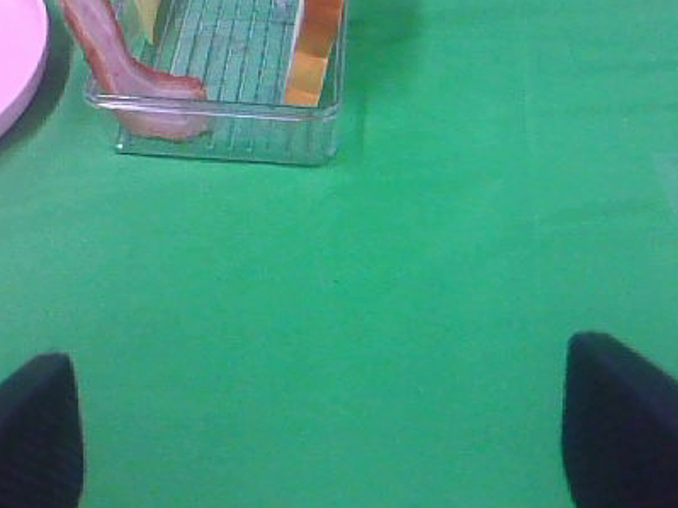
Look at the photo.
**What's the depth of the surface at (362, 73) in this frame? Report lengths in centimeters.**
The depth is 50.5 cm.

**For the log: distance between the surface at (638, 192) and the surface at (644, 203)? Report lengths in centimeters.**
About 0.7 cm apart.

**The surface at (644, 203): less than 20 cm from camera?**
no

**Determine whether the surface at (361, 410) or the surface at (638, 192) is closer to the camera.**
Closer: the surface at (361, 410)

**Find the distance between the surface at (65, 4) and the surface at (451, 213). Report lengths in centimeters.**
I'd say 22.2 cm.

